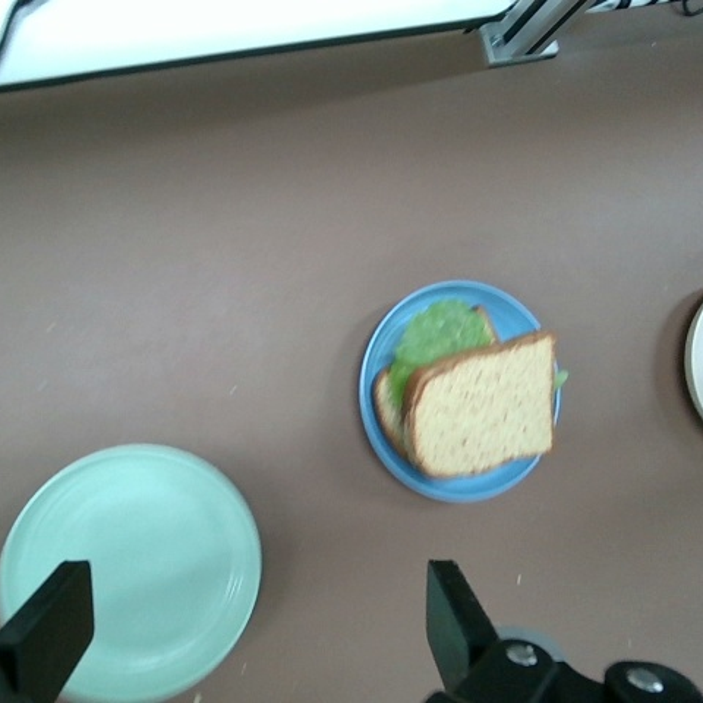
Robot, how far are your fingertips from the toast slice seen at x=479, y=406?
Options: 27 inches | 14 inches
Answer:
14 inches
